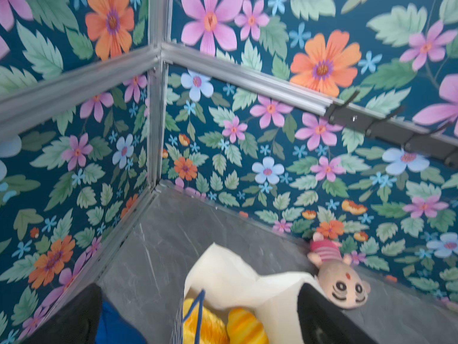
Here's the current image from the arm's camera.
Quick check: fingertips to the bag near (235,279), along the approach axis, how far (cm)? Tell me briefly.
The bag near (235,279): 15.6 cm.
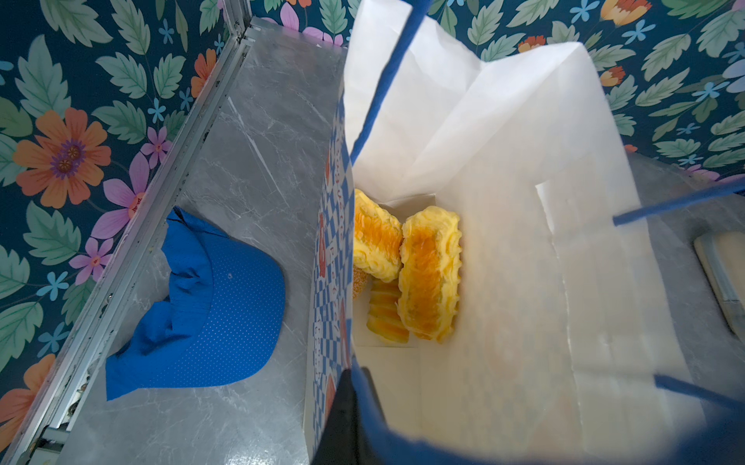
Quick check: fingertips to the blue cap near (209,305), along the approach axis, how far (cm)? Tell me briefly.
The blue cap near (209,305): 17.7 cm.
